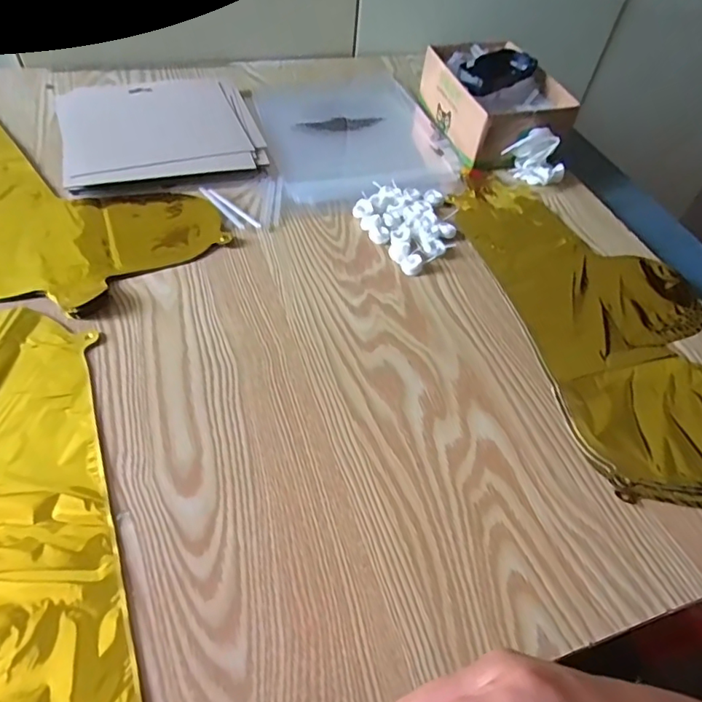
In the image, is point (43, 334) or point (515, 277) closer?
point (43, 334)

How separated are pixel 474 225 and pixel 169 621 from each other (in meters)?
0.460

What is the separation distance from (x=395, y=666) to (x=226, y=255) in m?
0.374

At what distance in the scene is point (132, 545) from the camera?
328mm

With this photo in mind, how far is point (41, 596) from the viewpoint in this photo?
304 mm

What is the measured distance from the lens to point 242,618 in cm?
30.7

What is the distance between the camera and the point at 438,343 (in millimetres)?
459

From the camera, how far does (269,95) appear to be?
71.0 cm

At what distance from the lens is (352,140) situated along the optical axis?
25.96 inches

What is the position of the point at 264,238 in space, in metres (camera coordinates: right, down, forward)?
(-0.087, -0.113, 0.526)

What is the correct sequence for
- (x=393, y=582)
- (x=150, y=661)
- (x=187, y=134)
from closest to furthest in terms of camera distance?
(x=150, y=661)
(x=393, y=582)
(x=187, y=134)

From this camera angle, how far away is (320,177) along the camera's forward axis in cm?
60.0

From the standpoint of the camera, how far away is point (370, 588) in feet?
1.060

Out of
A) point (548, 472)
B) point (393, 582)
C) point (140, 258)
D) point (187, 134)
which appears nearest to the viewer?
point (393, 582)

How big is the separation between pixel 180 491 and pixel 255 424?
7.0cm

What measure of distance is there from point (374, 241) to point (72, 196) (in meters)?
0.316

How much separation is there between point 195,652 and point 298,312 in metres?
0.270

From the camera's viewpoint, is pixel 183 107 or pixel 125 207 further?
pixel 183 107

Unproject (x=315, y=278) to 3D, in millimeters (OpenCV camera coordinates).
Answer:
(-34, -69, 497)

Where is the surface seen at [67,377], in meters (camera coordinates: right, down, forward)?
(-0.218, 0.020, 0.402)

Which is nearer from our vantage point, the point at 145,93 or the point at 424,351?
the point at 424,351

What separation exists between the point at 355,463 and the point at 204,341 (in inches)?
6.54

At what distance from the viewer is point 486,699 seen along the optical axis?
0.193 meters
